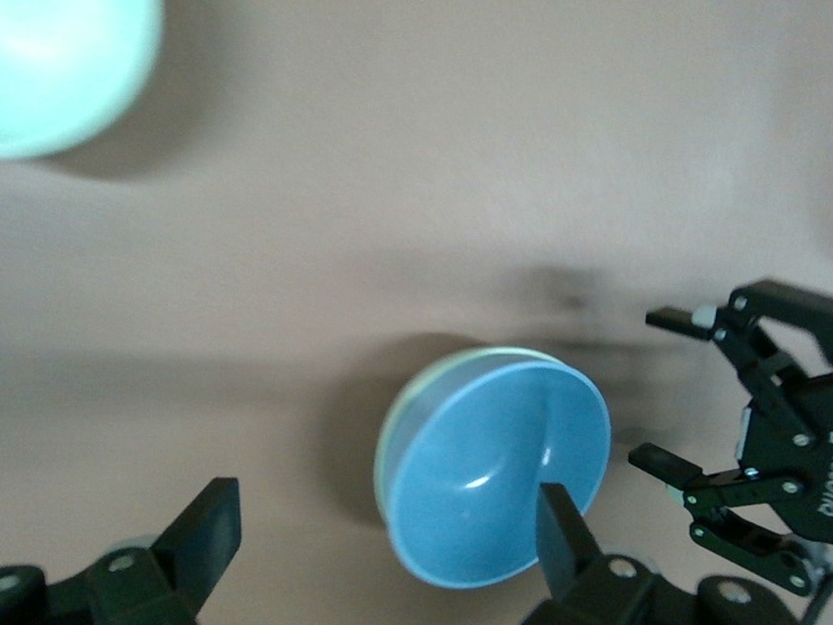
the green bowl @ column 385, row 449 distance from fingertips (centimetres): 9
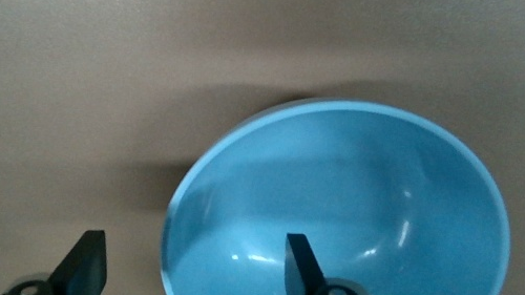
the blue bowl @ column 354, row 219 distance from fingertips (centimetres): 9
